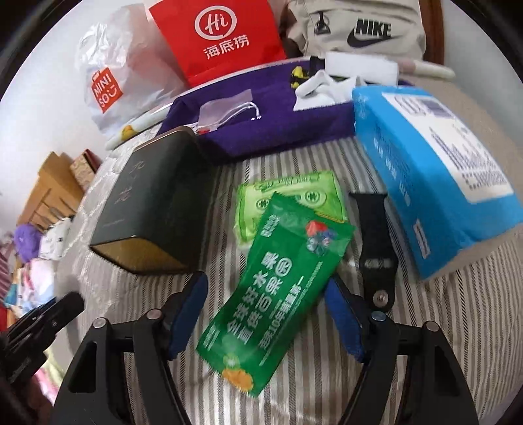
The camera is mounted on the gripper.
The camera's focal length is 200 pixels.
In this image, the depth of the green sachet is roughly 11 cm.
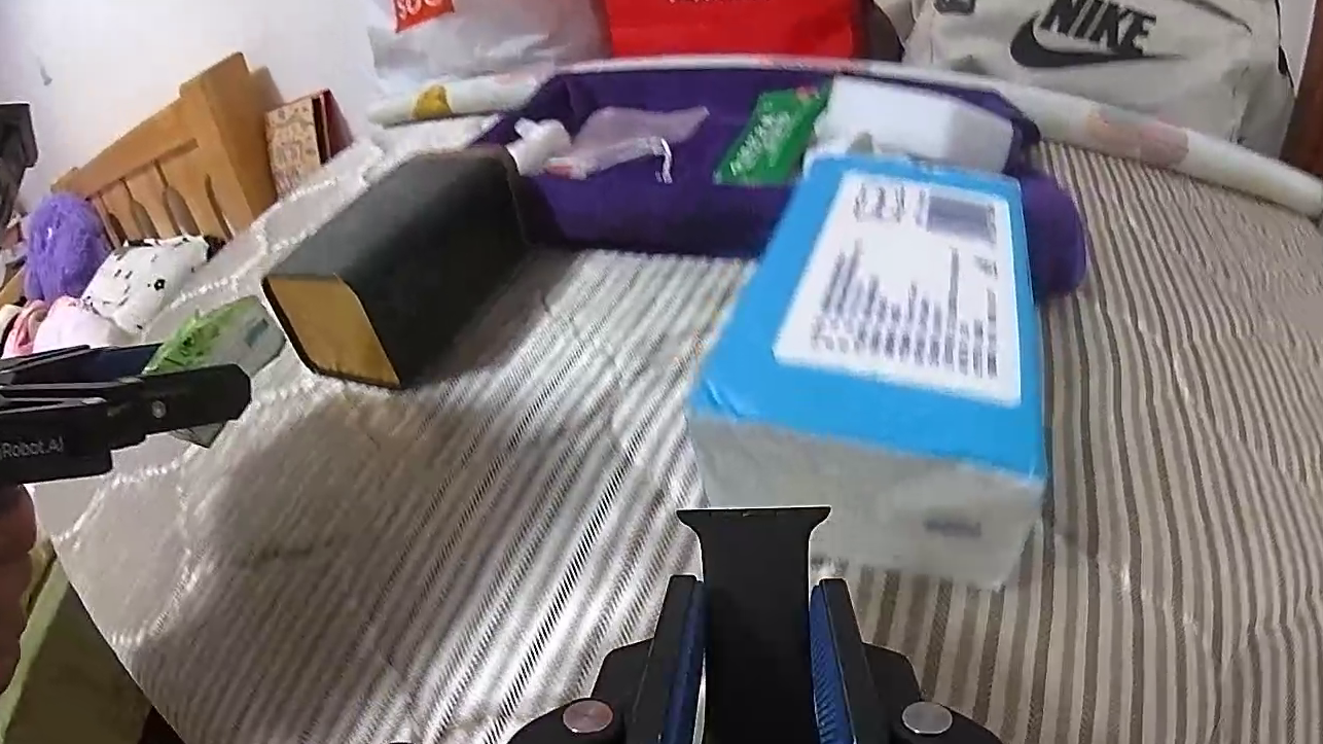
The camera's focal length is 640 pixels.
In this image, the depth of the black watch strap is roughly 12 cm.
